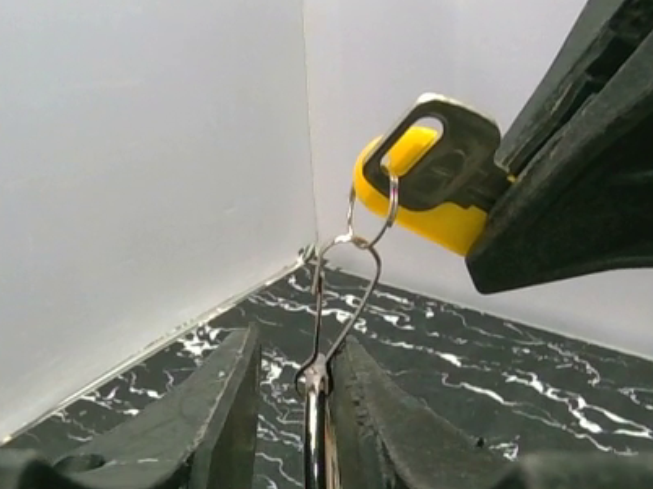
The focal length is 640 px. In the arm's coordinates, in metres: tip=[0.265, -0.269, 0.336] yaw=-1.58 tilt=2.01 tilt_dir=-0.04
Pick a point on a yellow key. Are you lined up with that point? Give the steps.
Yellow key: at (419, 210)
Spot straight below the gripper: below the picture
Gap right in the picture ≈ 0.028 m
Gap up in the picture ≈ -0.003 m
Picture right, in the arm's axes = (cos(yaw), sin(yaw)) = (cos(-1.58), sin(-1.58)) = (-0.009, -1.000)
Picture up, in the arm's axes = (-sin(yaw), cos(yaw)) = (1.000, -0.009)
Move = gap right × picture right + gap up × picture up = 0.028 × (-0.009, -1.000) + (-0.003) × (1.000, -0.009) = (-0.003, -0.028) m
Target = tip + move = (0.265, -0.269) + (-0.003, -0.028) = (0.262, -0.297) m
Distance to move = √((-0.003)² + (-0.028)²) = 0.028 m
Lined up (within 0.02 m)? 0.028 ≥ 0.02, so no
